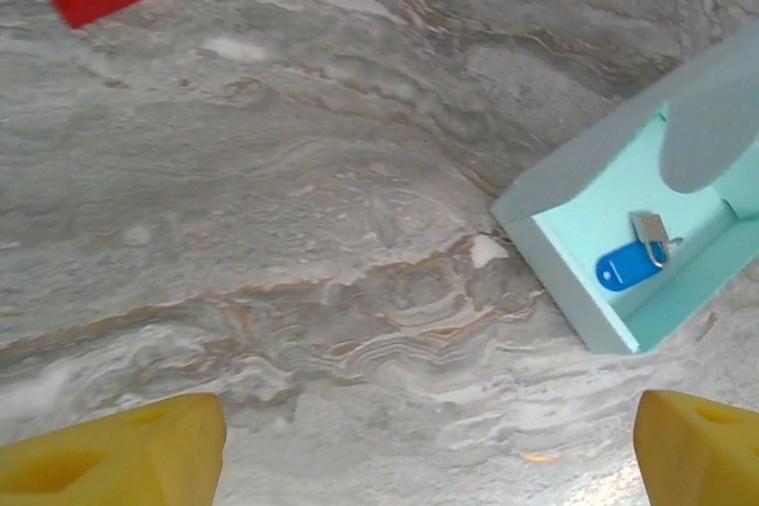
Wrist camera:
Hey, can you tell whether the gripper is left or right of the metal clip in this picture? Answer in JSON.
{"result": "left"}
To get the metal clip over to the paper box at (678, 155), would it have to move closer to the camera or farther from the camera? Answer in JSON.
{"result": "closer"}
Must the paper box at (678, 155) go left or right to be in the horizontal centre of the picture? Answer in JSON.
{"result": "left"}
